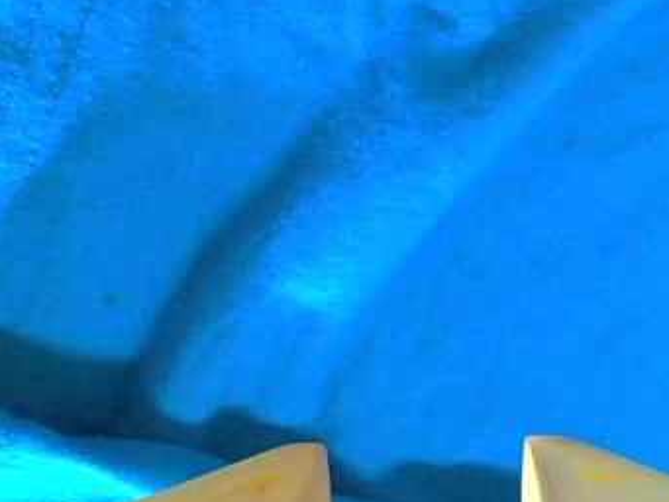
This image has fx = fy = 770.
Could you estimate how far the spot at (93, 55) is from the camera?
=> It's 13 centimeters away.
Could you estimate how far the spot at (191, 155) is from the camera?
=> It's 14 centimeters away.
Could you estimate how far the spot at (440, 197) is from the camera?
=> It's 16 centimeters away.
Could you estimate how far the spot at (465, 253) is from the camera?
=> It's 17 centimeters away.
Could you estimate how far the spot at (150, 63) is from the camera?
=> It's 14 centimeters away.
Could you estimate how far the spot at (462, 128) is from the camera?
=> It's 16 centimeters away.
